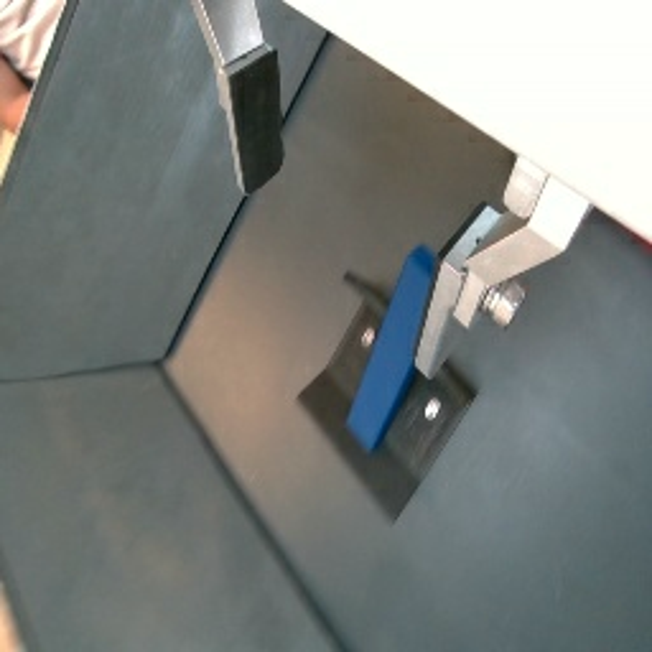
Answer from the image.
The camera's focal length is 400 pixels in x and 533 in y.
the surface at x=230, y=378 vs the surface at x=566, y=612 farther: the surface at x=230, y=378
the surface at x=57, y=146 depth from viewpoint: 40 cm
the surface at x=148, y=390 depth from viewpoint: 48 cm
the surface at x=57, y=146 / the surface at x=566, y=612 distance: 56 cm
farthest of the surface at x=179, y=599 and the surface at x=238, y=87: the surface at x=179, y=599
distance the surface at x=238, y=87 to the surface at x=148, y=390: 40 cm
